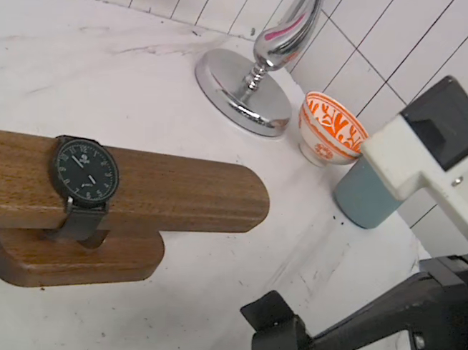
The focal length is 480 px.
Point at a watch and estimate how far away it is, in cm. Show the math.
Pixel: (81, 163)
Edges: (73, 239), (90, 139)
Apparent size = √((90 − 73)² + (239 − 139)²) = 101 px
Actual size ≈ 5.6 cm
Distance = focal length × actual size ÷ apparent size = 480 × 5.6 ÷ 101 = 26.6 cm
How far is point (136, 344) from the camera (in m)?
0.33
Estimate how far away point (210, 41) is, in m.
0.73
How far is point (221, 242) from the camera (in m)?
0.45
